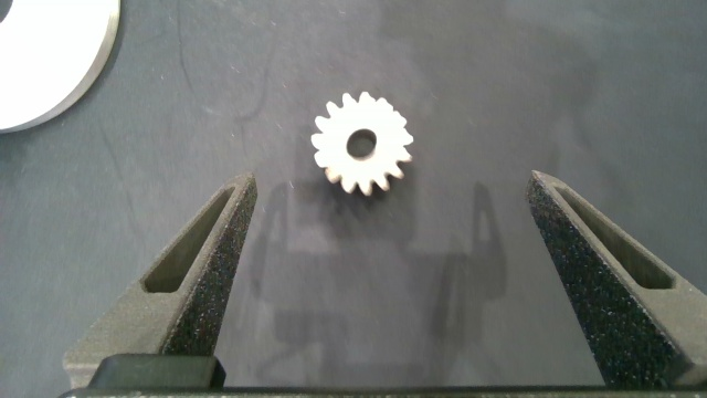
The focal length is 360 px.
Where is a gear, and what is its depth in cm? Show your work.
Pixel: (367, 119)
Edges: (327, 109), (394, 176)
Apparent size = √((394 − 327)² + (176 − 109)²) = 95 px
Real size ≈ 4.1 cm
Depth = focal length × real size / apparent size = 360 × 4.1 / 95 = 15.5 cm
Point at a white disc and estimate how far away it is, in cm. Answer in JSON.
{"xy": [57, 33], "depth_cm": 17.3}
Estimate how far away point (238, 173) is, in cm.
18.2
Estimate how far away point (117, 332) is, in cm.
6.8
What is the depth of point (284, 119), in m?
0.180
